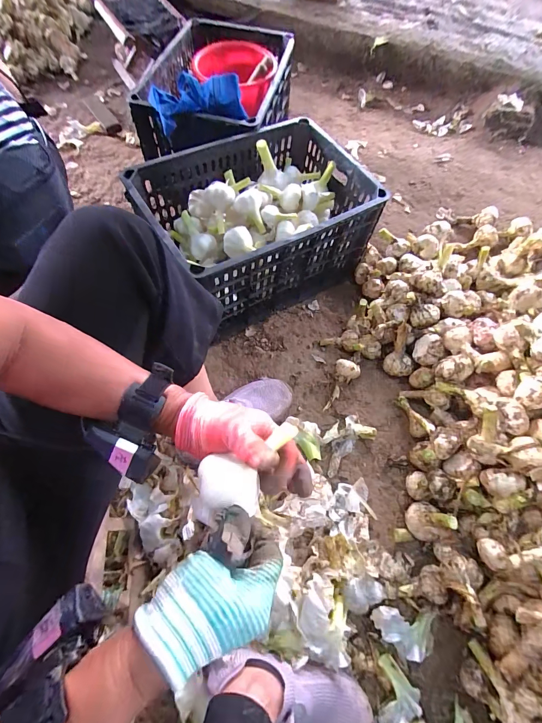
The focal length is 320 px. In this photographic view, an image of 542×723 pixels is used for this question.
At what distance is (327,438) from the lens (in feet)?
1.98

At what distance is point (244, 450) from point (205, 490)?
0.06m

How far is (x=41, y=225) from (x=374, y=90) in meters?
1.13

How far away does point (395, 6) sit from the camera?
1.03 metres

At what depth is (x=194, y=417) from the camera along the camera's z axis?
290 mm

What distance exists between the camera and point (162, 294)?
36.6cm

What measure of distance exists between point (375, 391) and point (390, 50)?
1.01 meters

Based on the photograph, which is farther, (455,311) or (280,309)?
(280,309)

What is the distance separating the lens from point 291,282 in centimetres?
69.4

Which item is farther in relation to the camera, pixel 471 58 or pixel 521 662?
pixel 471 58

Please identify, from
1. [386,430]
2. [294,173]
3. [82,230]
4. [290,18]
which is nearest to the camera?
[82,230]

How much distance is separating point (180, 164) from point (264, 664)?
33.33 inches

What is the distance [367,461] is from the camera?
1.980 ft

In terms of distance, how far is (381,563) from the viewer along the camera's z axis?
1.725ft

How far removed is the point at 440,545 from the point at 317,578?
213 millimetres

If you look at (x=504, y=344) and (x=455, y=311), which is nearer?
(x=504, y=344)

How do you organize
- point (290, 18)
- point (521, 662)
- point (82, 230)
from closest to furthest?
point (82, 230), point (521, 662), point (290, 18)

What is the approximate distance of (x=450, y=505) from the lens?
536mm

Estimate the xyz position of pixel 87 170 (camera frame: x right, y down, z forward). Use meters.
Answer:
(-0.517, -0.539, 0.903)

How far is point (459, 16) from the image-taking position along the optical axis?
106.8cm

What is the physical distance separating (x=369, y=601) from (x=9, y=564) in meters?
0.49

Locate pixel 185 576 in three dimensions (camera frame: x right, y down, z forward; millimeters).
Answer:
(-57, 145, 216)

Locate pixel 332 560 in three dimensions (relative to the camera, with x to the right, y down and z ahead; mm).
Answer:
(97, 313, 505)
